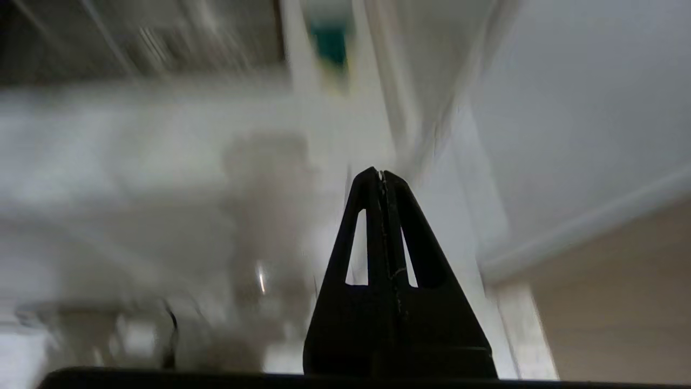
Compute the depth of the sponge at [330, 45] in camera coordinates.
46 centimeters
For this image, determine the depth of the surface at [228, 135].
39 centimeters
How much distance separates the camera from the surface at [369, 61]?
45 centimeters
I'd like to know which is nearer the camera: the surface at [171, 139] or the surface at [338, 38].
the surface at [171, 139]
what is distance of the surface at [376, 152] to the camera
39 centimeters
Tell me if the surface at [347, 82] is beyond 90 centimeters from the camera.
nope
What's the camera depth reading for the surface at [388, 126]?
40 centimeters
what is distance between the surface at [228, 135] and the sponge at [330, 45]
18 centimeters
